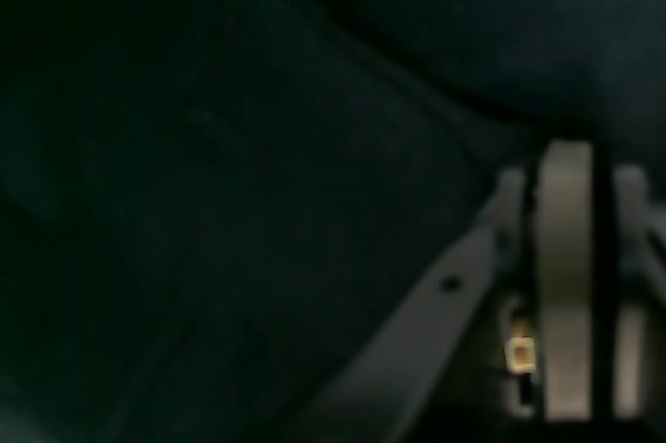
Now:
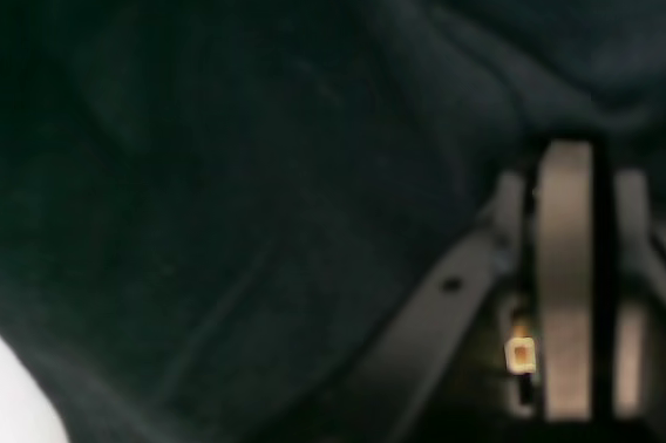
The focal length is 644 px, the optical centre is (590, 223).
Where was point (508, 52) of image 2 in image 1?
[392, 85]
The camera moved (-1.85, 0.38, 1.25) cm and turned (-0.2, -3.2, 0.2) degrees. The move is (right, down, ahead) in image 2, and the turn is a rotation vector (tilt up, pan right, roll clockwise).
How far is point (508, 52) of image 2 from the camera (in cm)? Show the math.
Match in image 1: (392, 85)
Lens distortion: small
Without the rotation = (392, 85) rotated by (0.2, 3.2, -0.2) degrees = (430, 85)
Parallax in x = 430 − 508 = -78 px
Pixels from centre = 430 − 590 = -160 px
Depth = (focal length × move right − pixels from centre × move ahead) / parallax = (644 × (-1.85) − (-160) × 1.25) / (-78) = (-1191.4 − (-200)) / (-78) = -991.4 / (-78) = 12.7 cm
